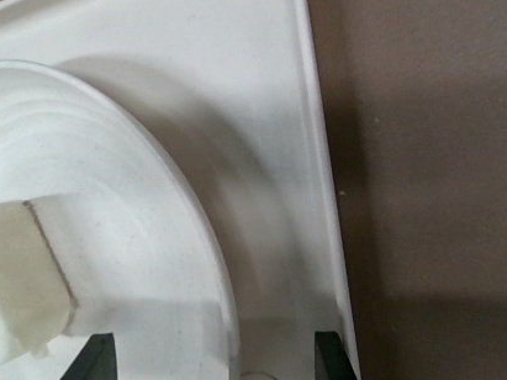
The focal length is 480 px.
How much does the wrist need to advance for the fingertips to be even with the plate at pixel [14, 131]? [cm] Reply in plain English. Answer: Projected onto the approach axis, the distance from the fingertips to the plate at pixel [14, 131] comes to 4.3 centimetres.
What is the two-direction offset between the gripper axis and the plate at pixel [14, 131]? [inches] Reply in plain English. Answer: The sideways and vertical offset from the gripper's axis to the plate at pixel [14, 131] is 3.3 inches left and 2.9 inches up.
